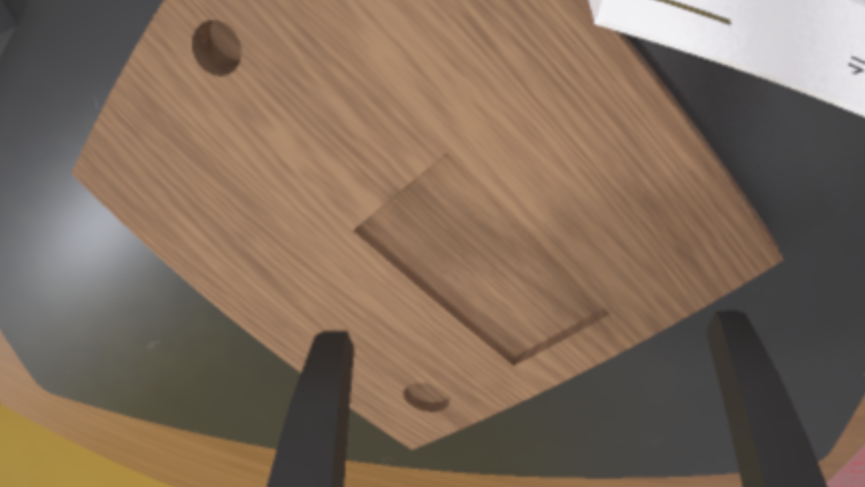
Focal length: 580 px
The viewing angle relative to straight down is 38 degrees.
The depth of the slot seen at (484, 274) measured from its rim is 0.4 centimetres.
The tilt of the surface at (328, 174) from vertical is 90 degrees.
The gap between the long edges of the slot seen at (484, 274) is 3.9 centimetres.
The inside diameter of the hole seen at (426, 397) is 1.8 centimetres.
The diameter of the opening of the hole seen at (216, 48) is 1.6 centimetres.
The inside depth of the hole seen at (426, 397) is 0.5 centimetres.
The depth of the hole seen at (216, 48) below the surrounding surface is 1.0 centimetres.
